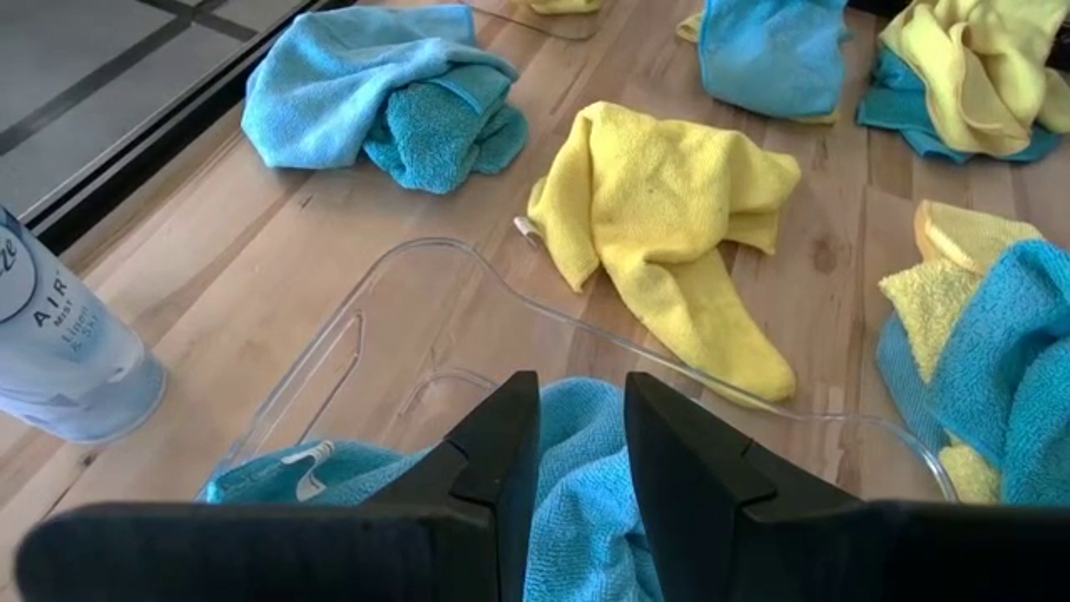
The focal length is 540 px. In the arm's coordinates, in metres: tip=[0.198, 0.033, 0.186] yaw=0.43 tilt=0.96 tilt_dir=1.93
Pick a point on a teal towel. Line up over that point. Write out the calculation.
Teal towel: pixel (575, 485)
Spot straight below the gripper: (523, 569)
Gap right in the picture: about 0.017 m
Gap up in the picture: about 0.023 m
Picture right, in the arm's axes = (cos(yaw), sin(yaw)) = (cos(0.43), sin(0.43)) = (0.909, 0.417)
Picture up, in the arm's axes = (-sin(yaw), cos(yaw)) = (-0.417, 0.909)
Move = gap right * picture right + gap up * picture up = 0.017 * (0.909, 0.417) + 0.023 * (-0.417, 0.909) = (0.006, 0.028) m
New position = tip + move = (0.198, 0.033) + (0.006, 0.028) = (0.204, 0.061) m
Distance to move = sqrt(0.006^2 + 0.028^2) = 0.029 m
Already lined up (within 0.02 m)? 0.029 >= 0.02, so no
